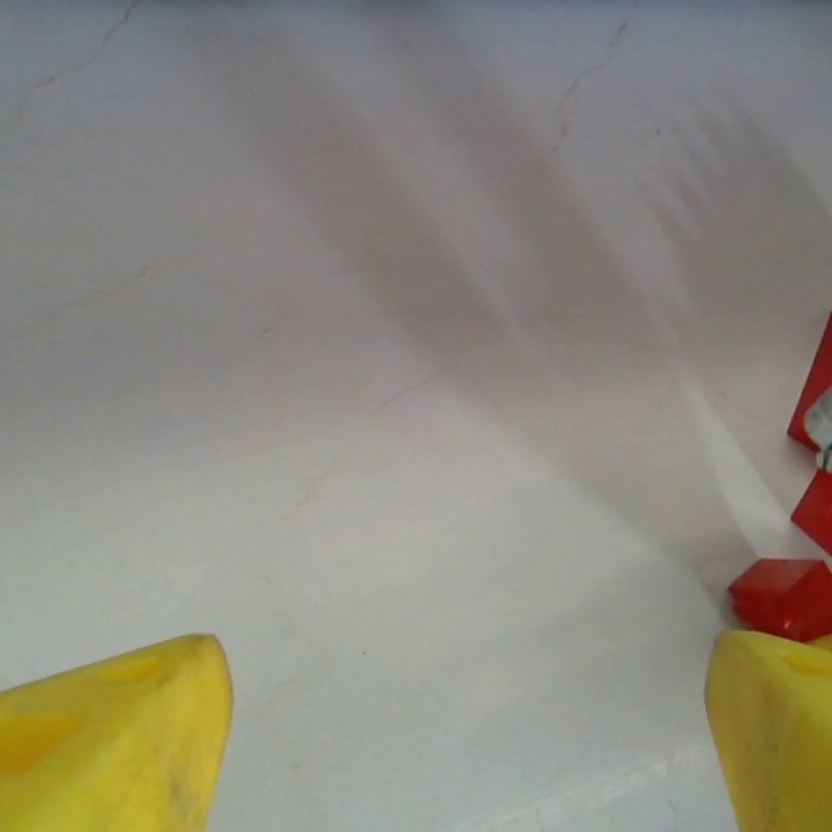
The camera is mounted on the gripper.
### Please report the left/right offset of the red lego at (793, 598) from the gripper.
A) 10.9 centimeters to the left
B) 10.9 centimeters to the right
B) 10.9 centimeters to the right

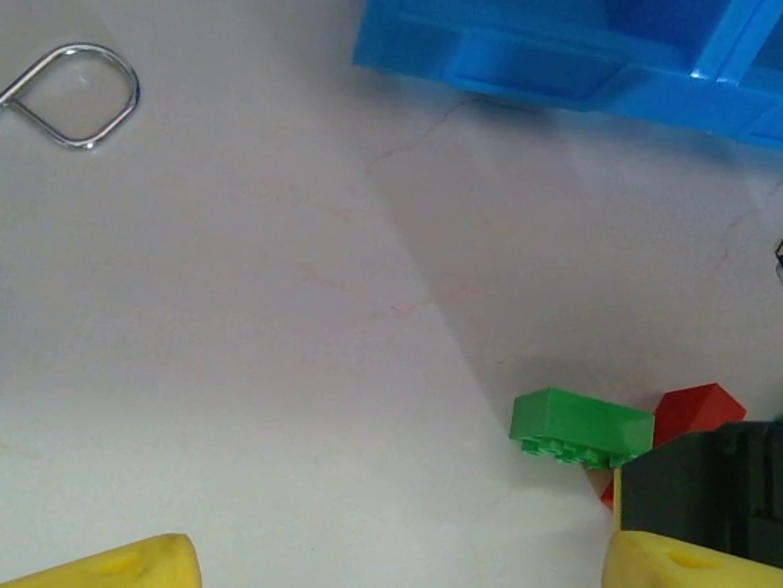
### Please report the left/right offset of the blue tray at (758, 72) from the gripper.
A) 15.9 centimeters to the left
B) 15.9 centimeters to the right
B) 15.9 centimeters to the right

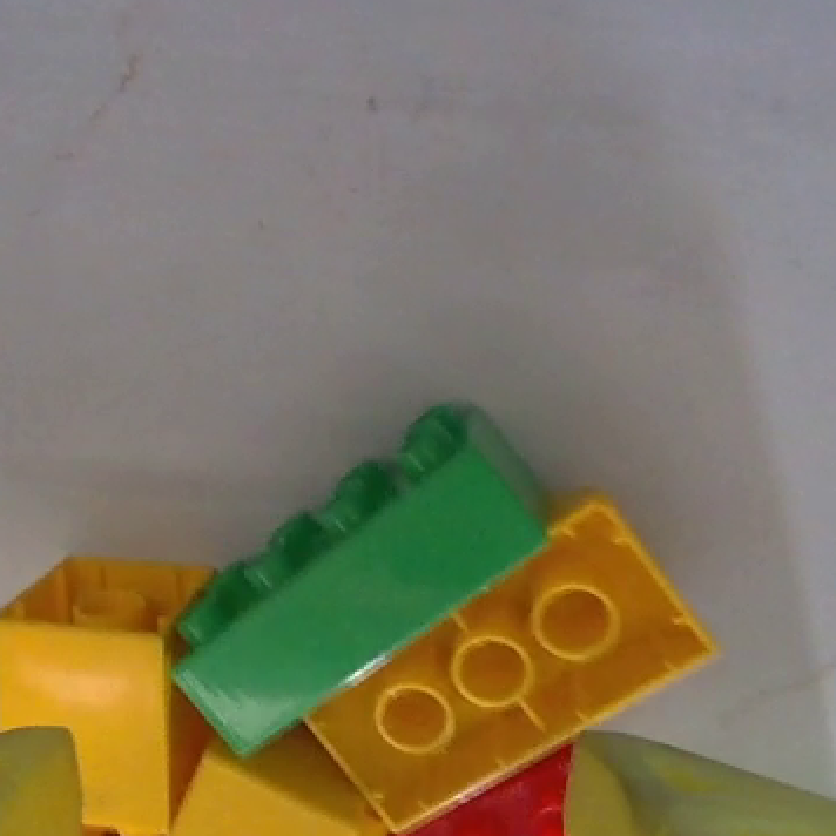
### Please report the left/right offset of the small green brick at (419, 527) from the gripper. (in centimeters)
1.4 centimeters to the right

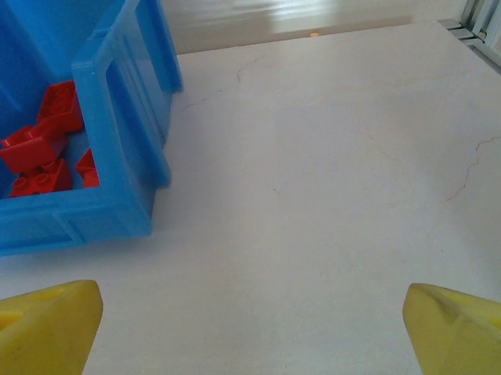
### Please report the left/right offset of the red lego at (59, 108) from the gripper.
A) 17.9 centimeters to the left
B) 17.9 centimeters to the right
A) 17.9 centimeters to the left

